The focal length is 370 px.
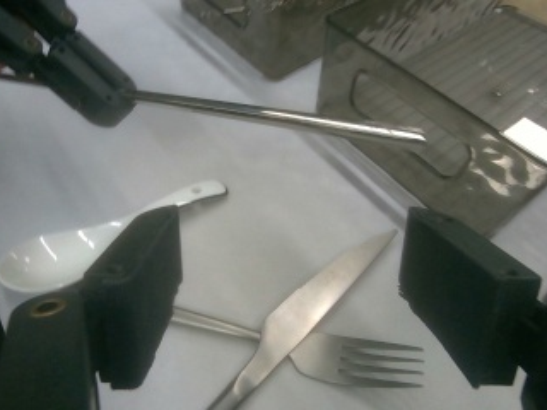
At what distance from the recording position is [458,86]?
1.009 feet

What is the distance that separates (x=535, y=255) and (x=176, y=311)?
213 millimetres

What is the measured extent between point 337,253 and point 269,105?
0.135m

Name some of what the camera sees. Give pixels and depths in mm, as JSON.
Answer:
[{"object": "knife", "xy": [306, 311], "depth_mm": 200}]

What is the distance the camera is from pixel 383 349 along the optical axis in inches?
7.62

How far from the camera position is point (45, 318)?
0.061m

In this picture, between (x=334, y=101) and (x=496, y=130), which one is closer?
(x=496, y=130)

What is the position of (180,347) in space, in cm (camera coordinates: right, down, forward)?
(-4.9, 7.4, 19.1)

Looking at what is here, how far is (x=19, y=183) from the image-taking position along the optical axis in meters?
0.245

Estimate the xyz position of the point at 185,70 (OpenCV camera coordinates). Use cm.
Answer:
(-7.6, -11.5, 31.4)

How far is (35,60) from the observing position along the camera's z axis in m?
0.156

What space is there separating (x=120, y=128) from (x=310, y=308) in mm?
191

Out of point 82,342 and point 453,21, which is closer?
point 82,342

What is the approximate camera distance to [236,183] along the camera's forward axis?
9.88 inches

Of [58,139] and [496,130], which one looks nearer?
[496,130]

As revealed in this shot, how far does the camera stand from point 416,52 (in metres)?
0.328

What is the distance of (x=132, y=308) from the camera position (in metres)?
0.067

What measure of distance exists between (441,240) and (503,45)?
0.341 meters
